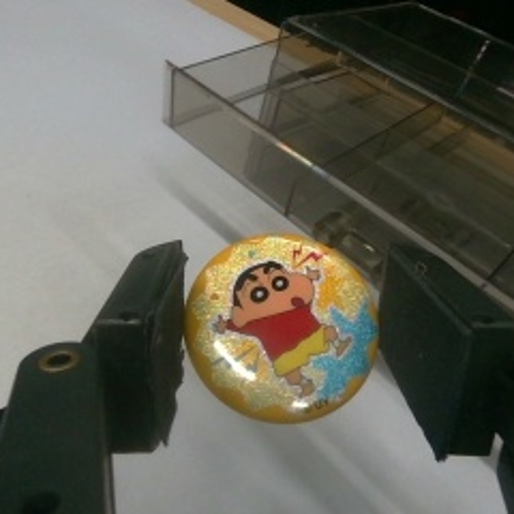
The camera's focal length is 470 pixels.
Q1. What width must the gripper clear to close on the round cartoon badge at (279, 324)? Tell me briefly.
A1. Probably around 3.6 centimetres.

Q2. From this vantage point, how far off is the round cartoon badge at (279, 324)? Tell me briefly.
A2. It's about 8.7 centimetres away.

